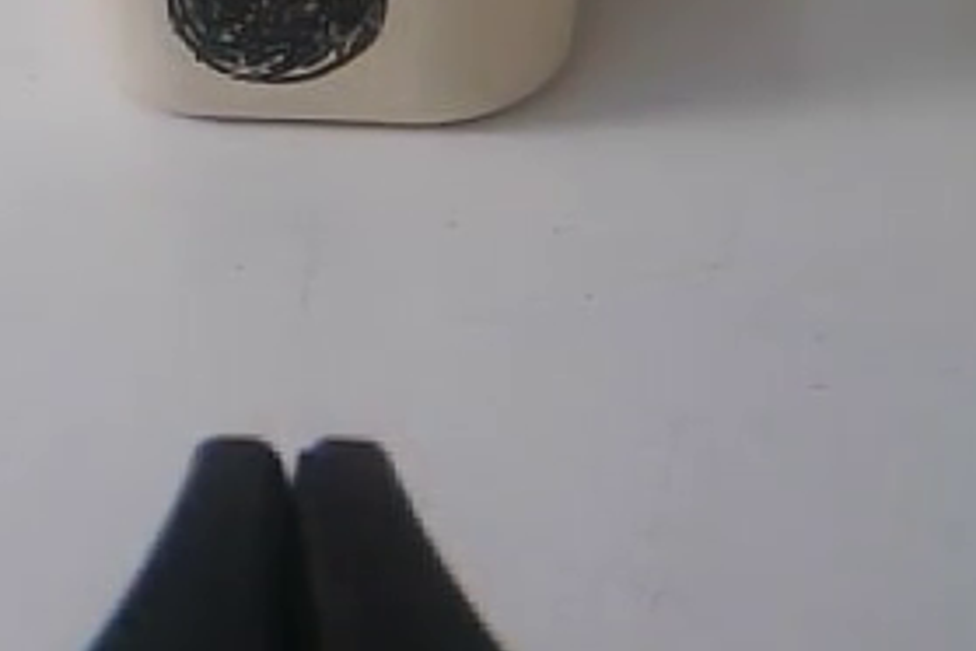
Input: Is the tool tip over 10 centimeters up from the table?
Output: yes
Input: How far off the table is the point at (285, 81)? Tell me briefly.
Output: Measured up from the table, the point at (285, 81) is at 2.0 centimeters.
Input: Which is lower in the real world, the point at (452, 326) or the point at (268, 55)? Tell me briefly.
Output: The one that's lower is the point at (452, 326).
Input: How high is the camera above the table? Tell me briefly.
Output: The lens's height over the table is 26.6 centimeters.
